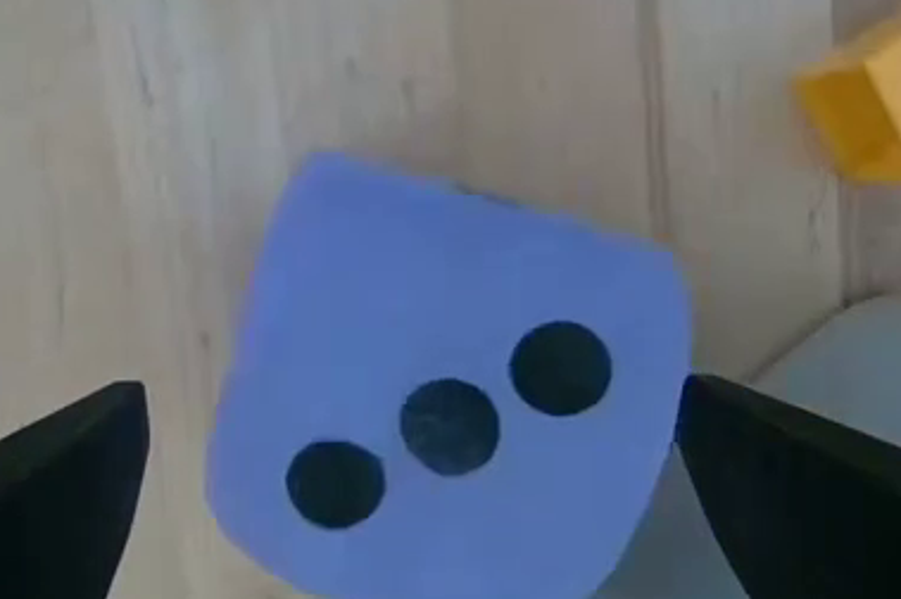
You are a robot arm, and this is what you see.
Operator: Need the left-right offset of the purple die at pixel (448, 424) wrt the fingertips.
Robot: 0.9 cm right.
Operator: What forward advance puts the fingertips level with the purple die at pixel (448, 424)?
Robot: 1.7 cm.
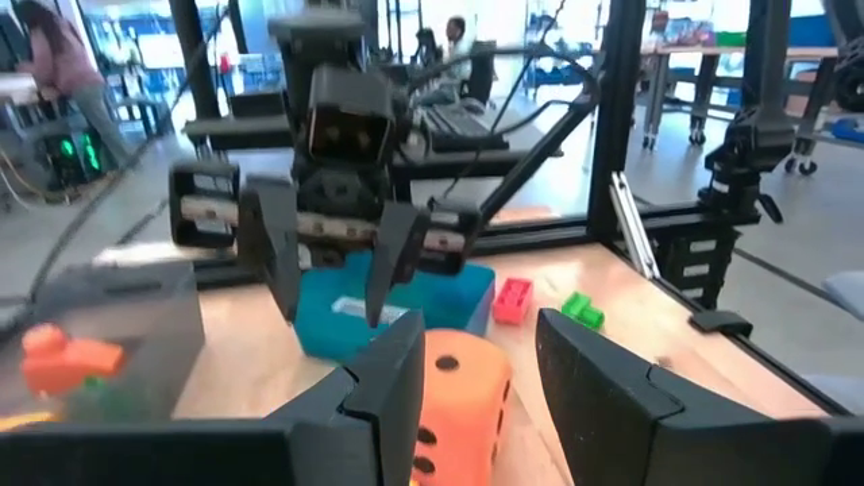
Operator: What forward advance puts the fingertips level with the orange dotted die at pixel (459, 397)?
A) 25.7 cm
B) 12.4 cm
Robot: B
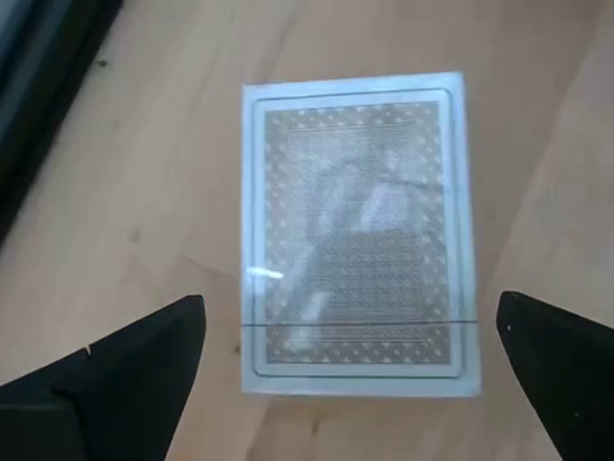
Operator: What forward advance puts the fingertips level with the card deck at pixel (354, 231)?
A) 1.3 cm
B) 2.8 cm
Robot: A
